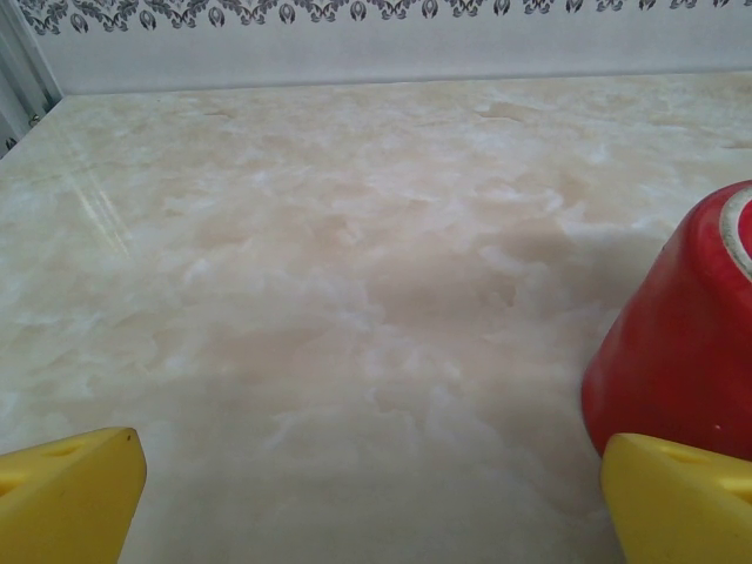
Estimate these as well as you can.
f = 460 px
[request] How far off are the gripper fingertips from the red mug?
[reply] 0.091 metres, roughly.
